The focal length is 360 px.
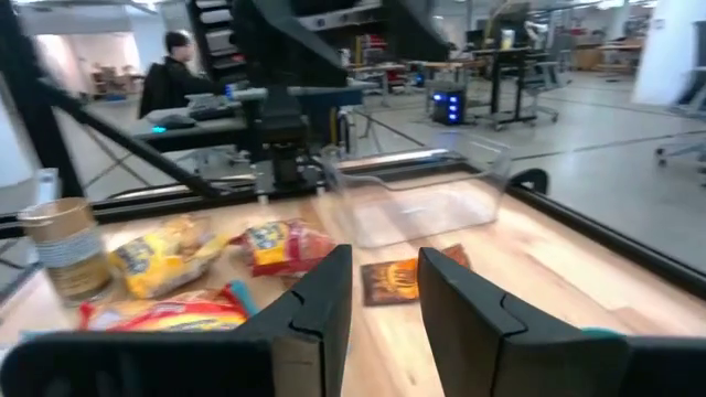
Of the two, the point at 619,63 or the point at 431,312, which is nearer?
the point at 431,312

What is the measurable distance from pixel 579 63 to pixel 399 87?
2.724 m

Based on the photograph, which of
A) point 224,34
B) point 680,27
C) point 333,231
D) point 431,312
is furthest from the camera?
point 680,27

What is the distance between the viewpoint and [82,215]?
392 millimetres

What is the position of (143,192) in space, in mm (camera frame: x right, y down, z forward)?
(-429, -16, 733)

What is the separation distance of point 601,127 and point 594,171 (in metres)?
1.545

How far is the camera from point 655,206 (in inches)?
100.39

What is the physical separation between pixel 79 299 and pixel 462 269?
47.6 centimetres

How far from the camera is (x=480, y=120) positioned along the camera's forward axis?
501.1cm

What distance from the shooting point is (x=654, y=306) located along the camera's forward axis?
352 millimetres

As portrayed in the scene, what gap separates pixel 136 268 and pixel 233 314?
15.3cm

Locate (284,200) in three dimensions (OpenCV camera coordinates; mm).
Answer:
(-128, 0, 667)

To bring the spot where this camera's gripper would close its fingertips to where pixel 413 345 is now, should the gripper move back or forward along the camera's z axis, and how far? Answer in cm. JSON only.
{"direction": "forward", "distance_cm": 21.6}

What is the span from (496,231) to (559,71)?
5574 millimetres

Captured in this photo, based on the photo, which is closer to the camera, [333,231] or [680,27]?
[333,231]

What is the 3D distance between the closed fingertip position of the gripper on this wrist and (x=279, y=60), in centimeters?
16.3

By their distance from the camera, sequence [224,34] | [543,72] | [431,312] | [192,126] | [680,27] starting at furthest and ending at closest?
[543,72], [680,27], [192,126], [224,34], [431,312]

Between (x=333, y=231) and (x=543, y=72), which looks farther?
(x=543, y=72)

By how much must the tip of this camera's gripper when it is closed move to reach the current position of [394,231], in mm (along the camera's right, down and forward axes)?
(45, 24, 380)

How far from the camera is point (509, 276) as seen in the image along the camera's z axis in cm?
41.3

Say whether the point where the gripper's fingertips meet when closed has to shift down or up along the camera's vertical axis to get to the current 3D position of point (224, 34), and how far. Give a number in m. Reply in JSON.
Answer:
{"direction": "up", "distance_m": 0.120}

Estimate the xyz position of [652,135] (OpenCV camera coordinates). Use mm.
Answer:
(3325, -721, 3954)

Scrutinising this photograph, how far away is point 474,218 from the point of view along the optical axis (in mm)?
524

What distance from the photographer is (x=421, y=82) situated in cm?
606.9

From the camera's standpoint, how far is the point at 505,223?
53.1 centimetres

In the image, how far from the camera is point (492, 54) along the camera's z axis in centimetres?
450.7

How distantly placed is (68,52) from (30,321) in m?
5.046
